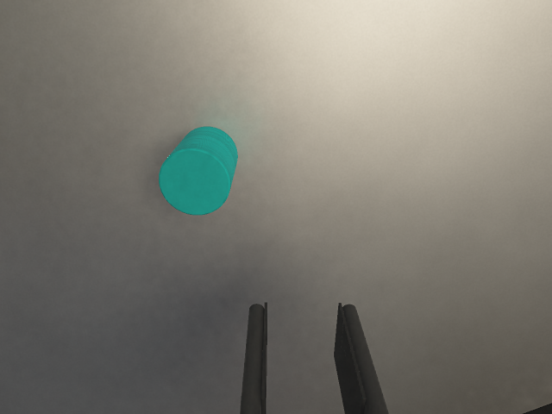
Q1. the depth at pixel (x=297, y=111)?
A) 0.085 meters B) 0.152 meters
A1. B)

Q2. In terms of depth, which comes first from the camera: pixel (x=14, y=47) or pixel (x=53, y=393)?
A) pixel (x=14, y=47) B) pixel (x=53, y=393)
A2. A)

Q3. Which is farther out, pixel (x=120, y=85) or the cylinder near (x=199, y=172)?
A) the cylinder near (x=199, y=172) B) pixel (x=120, y=85)
A3. B)

Q4. Is distance camera to pixel (x=300, y=393) smaller than 0.5 meters?
A) Yes B) No
A4. A)

Q5. What's farther from the viewpoint: pixel (x=266, y=100) or pixel (x=50, y=304)?
A) pixel (x=50, y=304) B) pixel (x=266, y=100)
A5. A)

